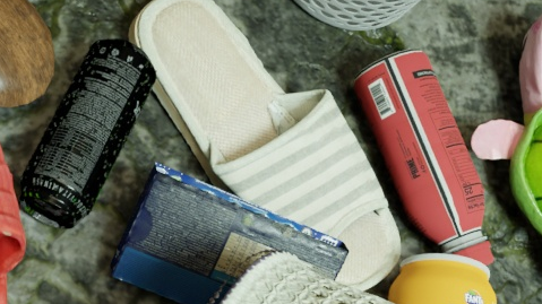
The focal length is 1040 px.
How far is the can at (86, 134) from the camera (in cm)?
72.3
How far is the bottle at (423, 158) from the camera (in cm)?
81.0
